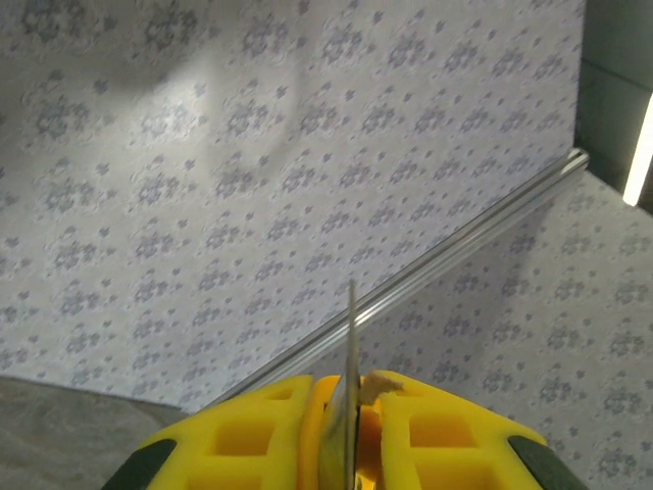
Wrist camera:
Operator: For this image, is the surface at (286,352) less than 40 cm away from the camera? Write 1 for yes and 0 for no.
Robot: 0
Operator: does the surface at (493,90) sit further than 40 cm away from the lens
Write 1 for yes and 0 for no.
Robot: 1
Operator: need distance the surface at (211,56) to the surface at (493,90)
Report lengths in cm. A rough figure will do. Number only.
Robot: 40
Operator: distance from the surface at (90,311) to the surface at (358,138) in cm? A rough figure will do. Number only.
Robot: 43
